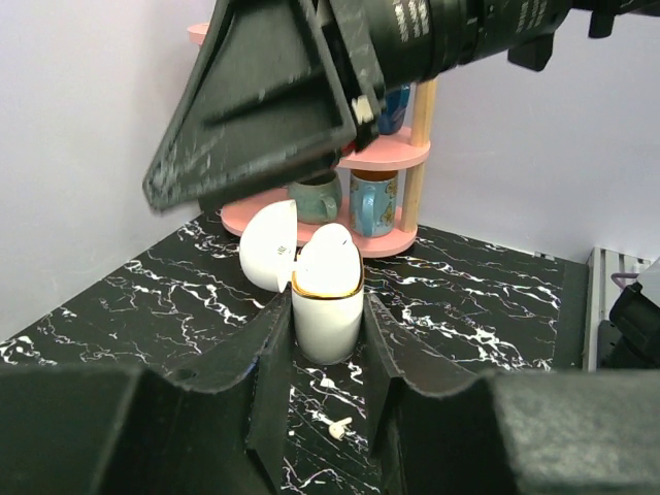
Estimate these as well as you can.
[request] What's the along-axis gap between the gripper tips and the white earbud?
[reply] around 6.5 cm
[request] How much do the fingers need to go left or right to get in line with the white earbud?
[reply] right by 0.6 cm
